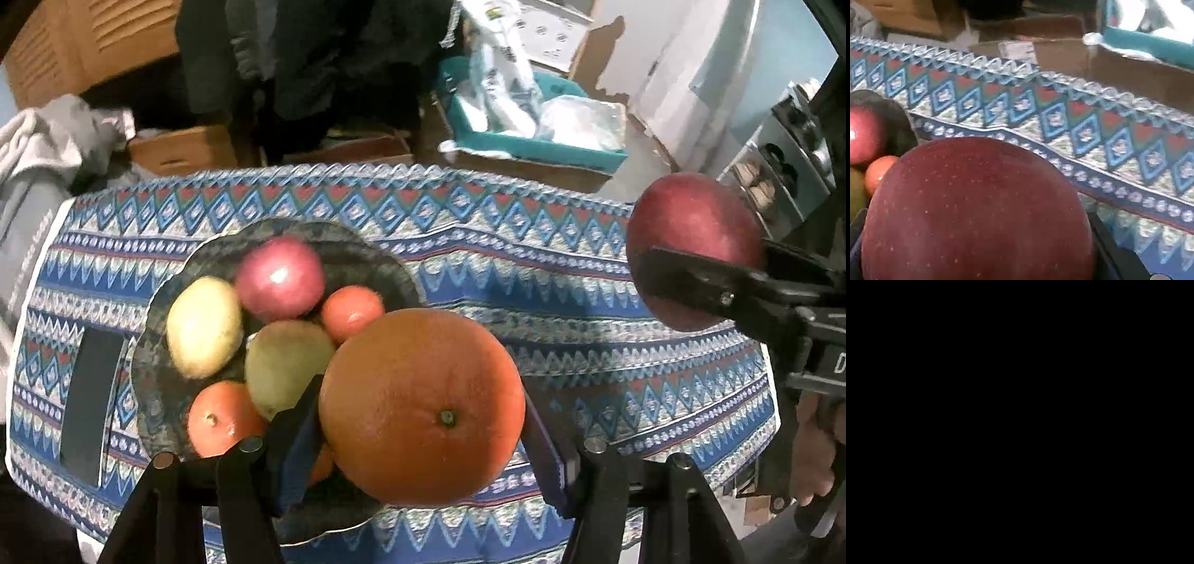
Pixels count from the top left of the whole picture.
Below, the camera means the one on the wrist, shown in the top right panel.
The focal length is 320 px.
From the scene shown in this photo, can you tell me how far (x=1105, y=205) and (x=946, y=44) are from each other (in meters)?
0.77

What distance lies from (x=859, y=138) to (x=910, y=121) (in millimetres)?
54

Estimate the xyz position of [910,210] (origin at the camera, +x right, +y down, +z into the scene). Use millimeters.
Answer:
(-29, 18, 79)

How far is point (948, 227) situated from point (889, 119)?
270 mm

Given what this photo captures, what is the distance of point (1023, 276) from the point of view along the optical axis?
0.260 ft

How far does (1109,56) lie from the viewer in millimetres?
459

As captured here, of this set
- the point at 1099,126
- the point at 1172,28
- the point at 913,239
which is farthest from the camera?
the point at 1172,28

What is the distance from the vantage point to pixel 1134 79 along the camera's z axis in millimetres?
481

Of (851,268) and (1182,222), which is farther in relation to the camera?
(1182,222)

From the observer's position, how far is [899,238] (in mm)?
76

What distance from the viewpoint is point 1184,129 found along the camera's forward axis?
0.954ft

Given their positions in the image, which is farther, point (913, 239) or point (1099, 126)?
point (1099, 126)

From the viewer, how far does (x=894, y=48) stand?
394mm

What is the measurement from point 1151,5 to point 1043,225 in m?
0.48

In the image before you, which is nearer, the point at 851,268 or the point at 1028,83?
the point at 851,268

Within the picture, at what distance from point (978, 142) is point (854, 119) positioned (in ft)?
0.78

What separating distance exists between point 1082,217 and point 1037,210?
0.72 inches

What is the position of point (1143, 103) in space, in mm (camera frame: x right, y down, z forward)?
(125, -36, 311)

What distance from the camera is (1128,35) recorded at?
408 millimetres

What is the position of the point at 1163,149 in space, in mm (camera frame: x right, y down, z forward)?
(140, 10, 294)

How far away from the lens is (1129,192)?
0.29 m

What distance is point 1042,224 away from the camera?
85 millimetres

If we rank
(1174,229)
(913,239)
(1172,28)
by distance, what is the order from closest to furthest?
(913,239), (1174,229), (1172,28)
